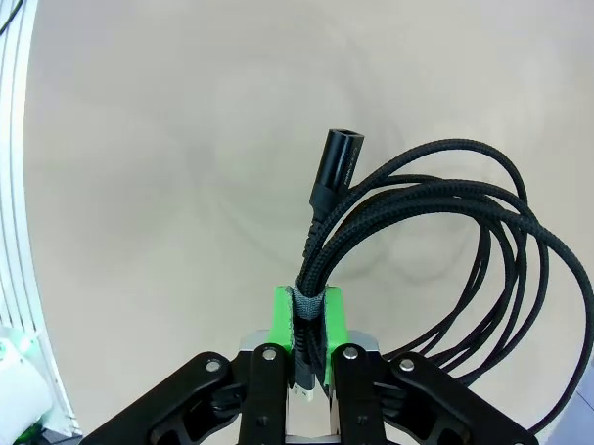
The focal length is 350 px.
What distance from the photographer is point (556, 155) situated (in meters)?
0.23

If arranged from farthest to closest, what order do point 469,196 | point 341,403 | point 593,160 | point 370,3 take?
point 593,160 → point 370,3 → point 469,196 → point 341,403

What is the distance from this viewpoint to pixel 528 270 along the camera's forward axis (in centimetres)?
25.2

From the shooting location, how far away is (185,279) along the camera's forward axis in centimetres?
25.4

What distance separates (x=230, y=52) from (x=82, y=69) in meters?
0.12

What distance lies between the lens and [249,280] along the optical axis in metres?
0.25

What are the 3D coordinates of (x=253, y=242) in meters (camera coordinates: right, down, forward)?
(-0.030, 0.014, 0.247)

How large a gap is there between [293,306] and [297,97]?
0.471 ft

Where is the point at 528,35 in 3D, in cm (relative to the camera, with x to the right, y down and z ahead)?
(17.8, -14.4, 20.6)

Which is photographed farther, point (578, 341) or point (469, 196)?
point (578, 341)

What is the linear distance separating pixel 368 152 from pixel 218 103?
10.5 cm

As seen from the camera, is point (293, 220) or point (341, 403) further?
point (293, 220)

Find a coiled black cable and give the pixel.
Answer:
[440, 229]

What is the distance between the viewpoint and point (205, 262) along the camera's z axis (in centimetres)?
25.1

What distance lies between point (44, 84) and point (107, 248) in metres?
0.14

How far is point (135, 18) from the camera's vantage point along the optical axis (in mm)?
207

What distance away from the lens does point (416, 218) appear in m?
0.24

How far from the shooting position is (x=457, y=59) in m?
0.21
